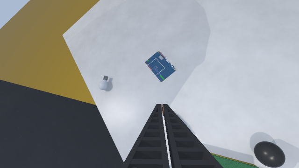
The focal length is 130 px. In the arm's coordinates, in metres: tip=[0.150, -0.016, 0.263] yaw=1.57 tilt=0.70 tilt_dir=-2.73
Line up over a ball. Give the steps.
Ball: at (269, 154)
Where the gripper would land, going straight down: (182, 120)
Gap right in the image: about 0.135 m
Gap up in the image: about -0.059 m
Image right, in the arm's axes = (cos(yaw), sin(yaw)) = (cos(1.57), sin(1.57)) = (0.001, 1.000)
Image up, in the arm's axes = (-sin(yaw), cos(yaw)) = (-1.000, 0.001)
Move = gap right * image right + gap up * image up = 0.135 * (0.001, 1.000) + (-0.059) * (-1.000, 0.001) = (0.059, 0.135) m
Goal = tip + move = (0.150, -0.016) + (0.059, 0.135) = (0.209, 0.119) m
Length of the move = sqrt(0.059^2 + 0.135^2) = 0.147 m
Lined up already (within 0.02 m)? 0.147 >= 0.02, so no
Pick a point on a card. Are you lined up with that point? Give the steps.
Card: at (160, 66)
Where the gripper would land, going straight down: (182, 120)
Gap right in the image: about -0.050 m
Gap up in the image: about 0.149 m
Image right, in the arm's axes = (cos(yaw), sin(yaw)) = (cos(1.57), sin(1.57)) = (0.001, 1.000)
Image up, in the arm's axes = (-sin(yaw), cos(yaw)) = (-1.000, 0.001)
Move = gap right * image right + gap up * image up = -0.050 * (0.001, 1.000) + 0.149 * (-1.000, 0.001) = (-0.149, -0.050) m
Goal = tip + move = (0.150, -0.016) + (-0.149, -0.050) = (0.001, -0.066) m
Length of the move = sqrt((-0.149)^2 + (-0.050)^2) = 0.157 m
Lined up (within 0.02 m)? 0.157 >= 0.02, so no
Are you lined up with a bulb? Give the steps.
Bulb: at (104, 83)
Where the gripper would land, going straight down: (182, 120)
Gap right in the image: about -0.219 m
Gap up in the image: about 0.109 m
Image right, in the arm's axes = (cos(yaw), sin(yaw)) = (cos(1.57), sin(1.57)) = (0.001, 1.000)
Image up, in the arm's axes = (-sin(yaw), cos(yaw)) = (-1.000, 0.001)
Move = gap right * image right + gap up * image up = -0.219 * (0.001, 1.000) + 0.109 * (-1.000, 0.001) = (-0.109, -0.219) m
Goal = tip + move = (0.150, -0.016) + (-0.109, -0.219) = (0.041, -0.235) m
Length of the move = sqrt((-0.109)^2 + (-0.219)^2) = 0.245 m
Lined up (within 0.02 m)? 0.245 >= 0.02, so no
